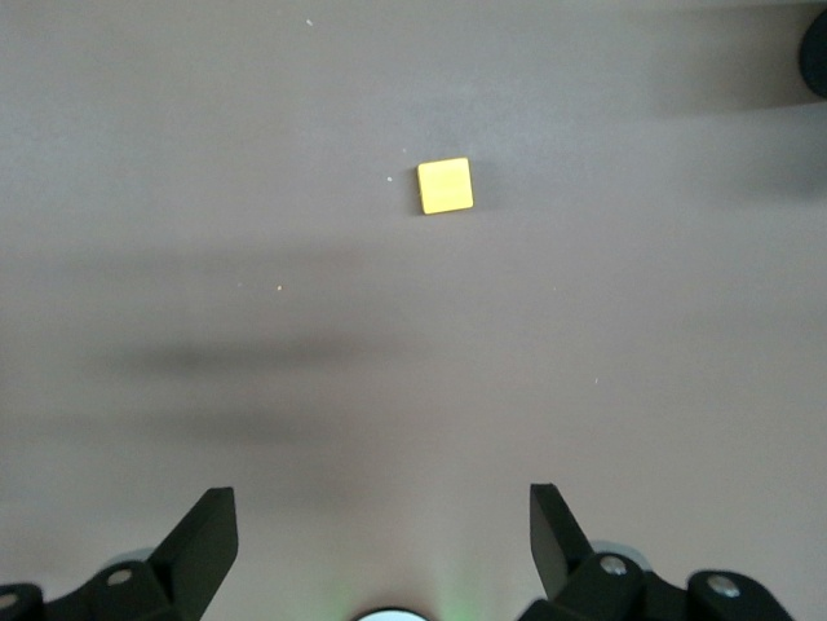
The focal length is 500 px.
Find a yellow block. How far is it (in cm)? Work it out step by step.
Position in the image: (446, 177)
Opposite edges: (420, 189), (471, 182)
Span in pixels = √((471 − 420)² + (189 − 182)²) = 51 px
Actual span ≈ 5.2 cm
Depth = focal length × actual span / span in pixels = 500 × 5.2 / 51 = 51.0 cm
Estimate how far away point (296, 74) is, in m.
0.51
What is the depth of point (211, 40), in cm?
49.5
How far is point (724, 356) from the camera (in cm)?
60.1
